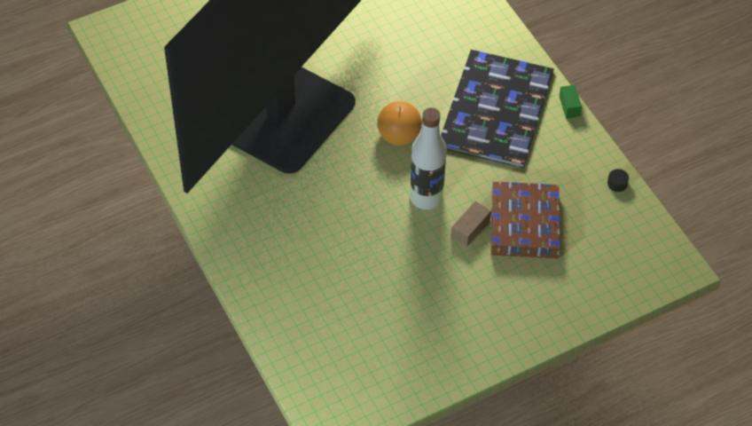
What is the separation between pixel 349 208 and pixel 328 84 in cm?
27.9

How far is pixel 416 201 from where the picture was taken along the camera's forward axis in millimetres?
2992

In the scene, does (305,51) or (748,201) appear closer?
(305,51)

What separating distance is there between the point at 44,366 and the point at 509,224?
132.2 centimetres

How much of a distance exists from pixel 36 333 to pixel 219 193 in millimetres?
999

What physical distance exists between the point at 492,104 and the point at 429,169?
11.22 inches

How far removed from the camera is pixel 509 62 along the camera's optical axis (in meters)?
3.188

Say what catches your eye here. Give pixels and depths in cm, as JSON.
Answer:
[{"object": "monitor", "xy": [254, 82], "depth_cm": 290.1}, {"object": "box", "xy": [471, 224], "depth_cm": 294.8}]

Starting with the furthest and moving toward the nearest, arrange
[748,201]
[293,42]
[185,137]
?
[748,201]
[293,42]
[185,137]

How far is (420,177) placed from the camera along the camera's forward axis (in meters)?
2.929

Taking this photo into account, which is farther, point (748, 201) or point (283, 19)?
point (748, 201)

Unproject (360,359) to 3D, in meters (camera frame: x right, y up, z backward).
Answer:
(-0.026, -0.245, -2.821)

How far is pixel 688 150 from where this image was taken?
13.644 ft

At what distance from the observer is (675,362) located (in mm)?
3807

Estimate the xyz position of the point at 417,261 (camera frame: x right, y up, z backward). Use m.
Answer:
(0.072, -0.084, -2.938)

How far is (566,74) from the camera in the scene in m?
4.297

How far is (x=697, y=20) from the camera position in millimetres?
4408

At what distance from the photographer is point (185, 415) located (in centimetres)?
371.3
